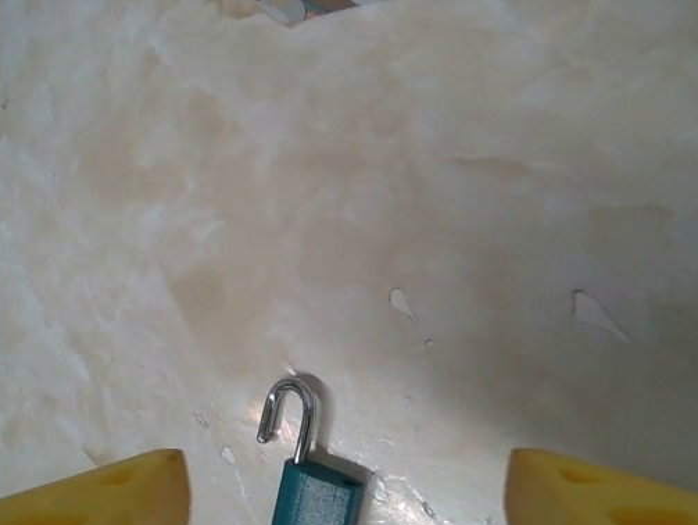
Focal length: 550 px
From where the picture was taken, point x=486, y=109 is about 0.16 meters away.
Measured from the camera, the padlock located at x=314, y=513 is 0.16 meters away.
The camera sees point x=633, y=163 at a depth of 0.14 meters.
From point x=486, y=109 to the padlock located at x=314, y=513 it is 0.13 meters.
